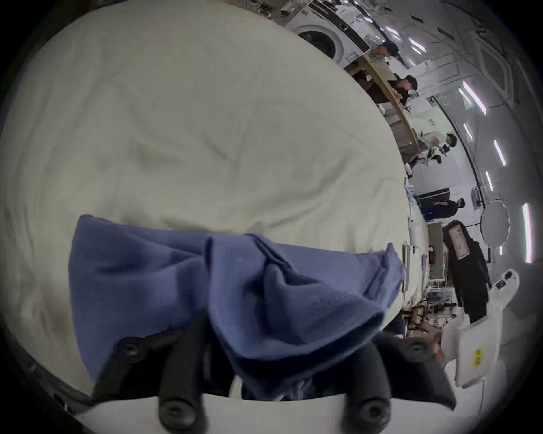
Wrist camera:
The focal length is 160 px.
Of the point at (337, 228) and the point at (198, 101), nearest the camera position is the point at (198, 101).
Of the point at (404, 245) and the point at (349, 177), nearest the camera position is the point at (349, 177).
Of the point at (360, 219) and the point at (275, 149), nearest the camera position is the point at (275, 149).
The point at (320, 193) sits 7.3 inches from the camera.
